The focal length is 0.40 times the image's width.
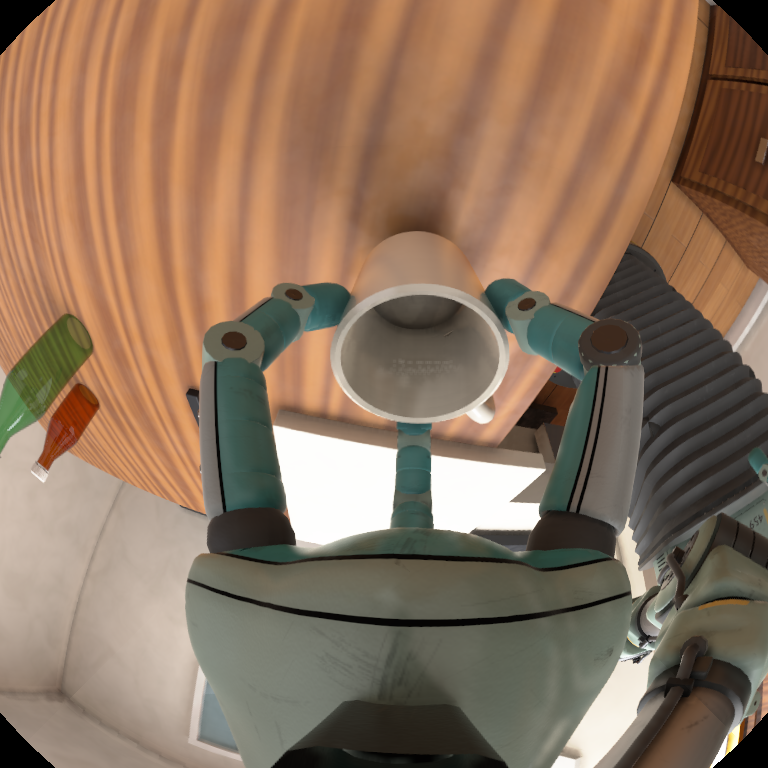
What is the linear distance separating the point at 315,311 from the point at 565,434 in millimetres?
89

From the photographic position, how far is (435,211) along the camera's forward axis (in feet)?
0.573

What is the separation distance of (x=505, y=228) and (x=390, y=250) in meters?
0.104

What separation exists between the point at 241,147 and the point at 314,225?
0.262 feet

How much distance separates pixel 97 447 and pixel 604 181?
3.296 ft

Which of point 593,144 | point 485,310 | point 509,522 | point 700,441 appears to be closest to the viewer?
point 485,310

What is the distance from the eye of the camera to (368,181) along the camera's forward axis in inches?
6.44

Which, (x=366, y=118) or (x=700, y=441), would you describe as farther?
(x=700, y=441)

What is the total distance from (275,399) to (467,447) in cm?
22.2

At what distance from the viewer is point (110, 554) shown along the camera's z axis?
1.883 m

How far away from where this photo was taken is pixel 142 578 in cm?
187.6

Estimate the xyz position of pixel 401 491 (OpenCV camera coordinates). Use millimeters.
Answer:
(8, 50, 135)

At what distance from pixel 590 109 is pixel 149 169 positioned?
0.317 metres

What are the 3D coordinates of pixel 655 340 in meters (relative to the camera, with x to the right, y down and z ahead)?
(0.503, -0.081, 0.402)

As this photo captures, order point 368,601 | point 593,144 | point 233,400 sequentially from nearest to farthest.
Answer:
point 368,601 < point 233,400 < point 593,144

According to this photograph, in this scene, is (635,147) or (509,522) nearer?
(635,147)

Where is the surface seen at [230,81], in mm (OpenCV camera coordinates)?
(-99, -195, 108)

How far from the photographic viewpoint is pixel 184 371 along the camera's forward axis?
296mm

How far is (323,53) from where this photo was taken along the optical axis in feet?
0.330

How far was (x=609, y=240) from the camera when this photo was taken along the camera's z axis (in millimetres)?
166

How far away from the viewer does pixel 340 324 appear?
4.15 inches

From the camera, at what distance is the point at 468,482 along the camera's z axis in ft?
1.183

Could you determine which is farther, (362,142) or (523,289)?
(362,142)
